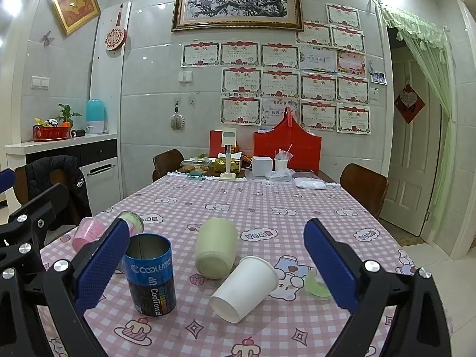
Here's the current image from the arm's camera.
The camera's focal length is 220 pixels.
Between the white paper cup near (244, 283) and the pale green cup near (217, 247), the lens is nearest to the white paper cup.
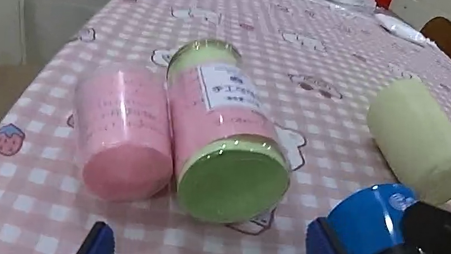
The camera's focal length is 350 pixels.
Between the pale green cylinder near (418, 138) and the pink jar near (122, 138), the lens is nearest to the pink jar.
